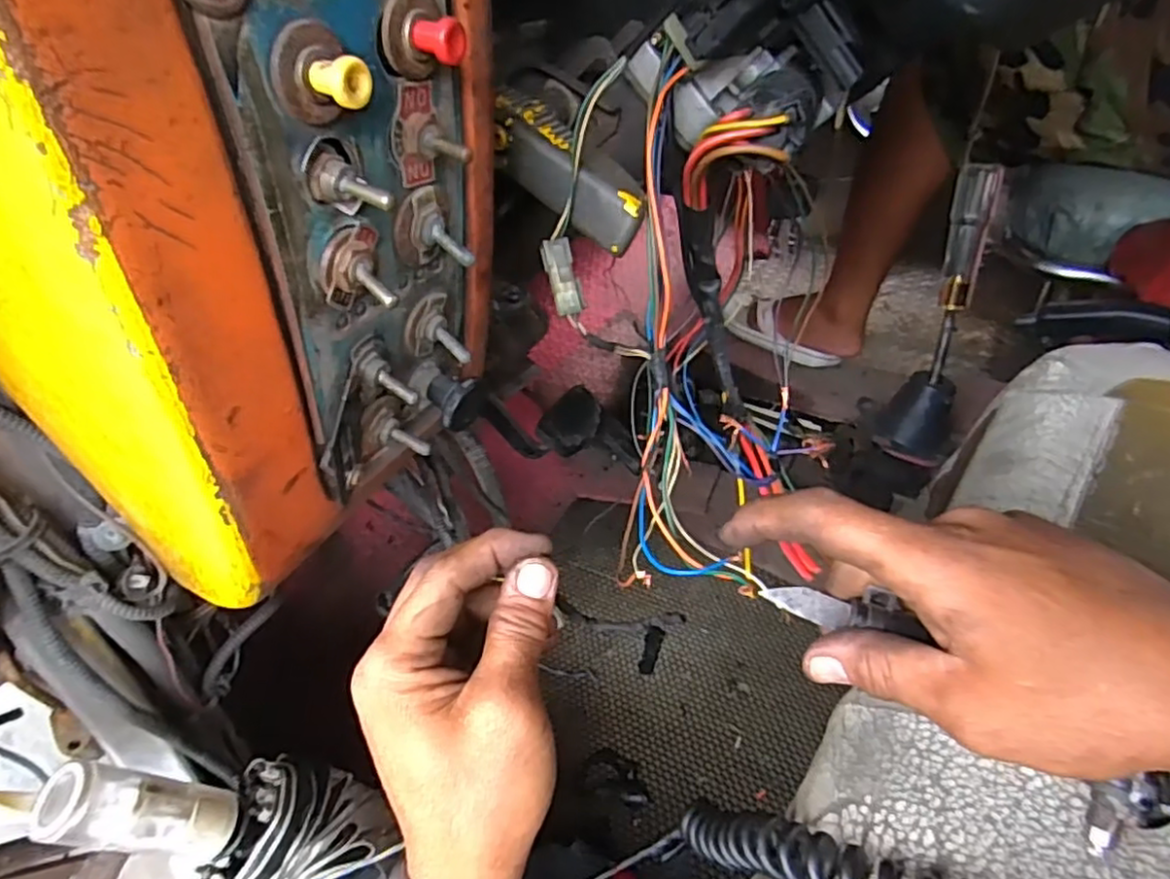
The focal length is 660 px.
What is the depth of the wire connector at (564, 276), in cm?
30.7
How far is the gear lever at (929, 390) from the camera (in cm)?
74.9
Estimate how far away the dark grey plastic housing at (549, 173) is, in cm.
31.1
